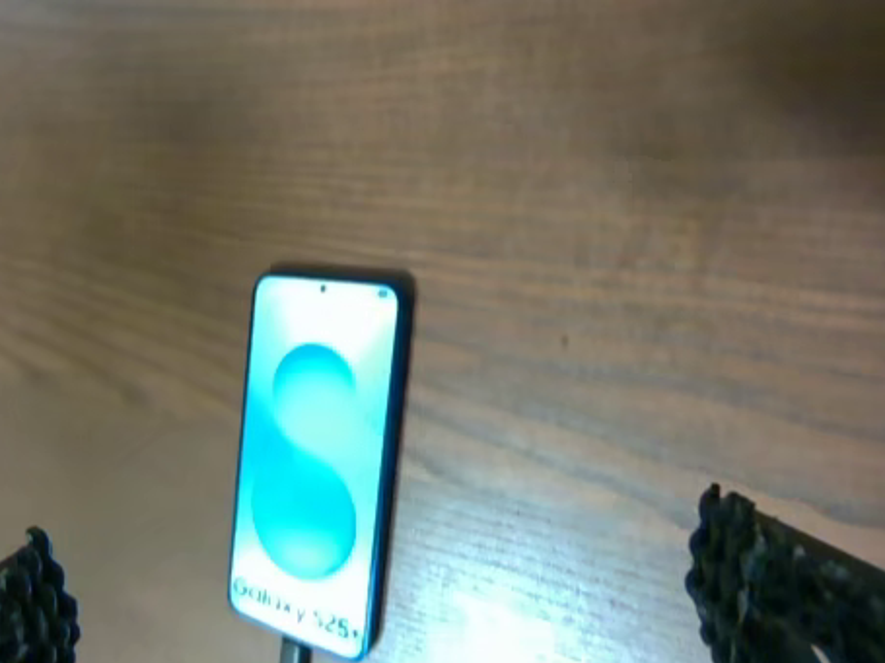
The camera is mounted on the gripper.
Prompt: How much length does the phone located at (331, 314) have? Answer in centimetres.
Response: Approx. 16 centimetres

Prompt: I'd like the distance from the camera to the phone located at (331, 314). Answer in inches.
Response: Approx. 10 inches

